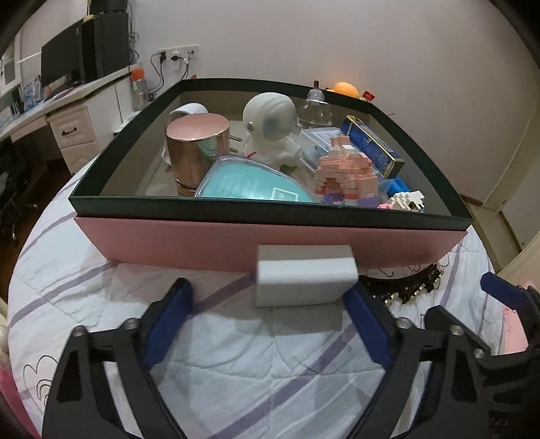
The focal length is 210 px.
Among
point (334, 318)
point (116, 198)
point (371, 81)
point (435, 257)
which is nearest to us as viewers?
point (116, 198)

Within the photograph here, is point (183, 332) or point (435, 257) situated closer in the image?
point (183, 332)

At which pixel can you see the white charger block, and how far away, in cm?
(306, 279), 9.1 cm

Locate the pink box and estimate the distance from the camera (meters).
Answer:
(168, 241), 0.096 meters

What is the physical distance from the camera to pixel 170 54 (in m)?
0.802

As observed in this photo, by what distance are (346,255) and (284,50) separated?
3.972 feet

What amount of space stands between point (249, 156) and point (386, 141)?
18.7 cm

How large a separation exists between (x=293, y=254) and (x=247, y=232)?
0.024m

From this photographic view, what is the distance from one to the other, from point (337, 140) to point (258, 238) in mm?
87

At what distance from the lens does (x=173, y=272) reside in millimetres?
116

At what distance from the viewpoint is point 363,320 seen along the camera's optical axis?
0.276 feet

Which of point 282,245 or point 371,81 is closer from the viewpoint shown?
point 282,245

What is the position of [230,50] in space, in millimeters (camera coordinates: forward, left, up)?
(849, 207, 916)

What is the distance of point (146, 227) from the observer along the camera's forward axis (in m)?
0.088

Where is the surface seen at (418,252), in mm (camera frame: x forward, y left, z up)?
(125, -110, -24)

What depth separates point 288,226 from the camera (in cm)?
9.3

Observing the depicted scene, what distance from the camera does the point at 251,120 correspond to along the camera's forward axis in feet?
0.481

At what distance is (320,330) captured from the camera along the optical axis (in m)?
0.107

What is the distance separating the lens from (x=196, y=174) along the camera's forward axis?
134 millimetres
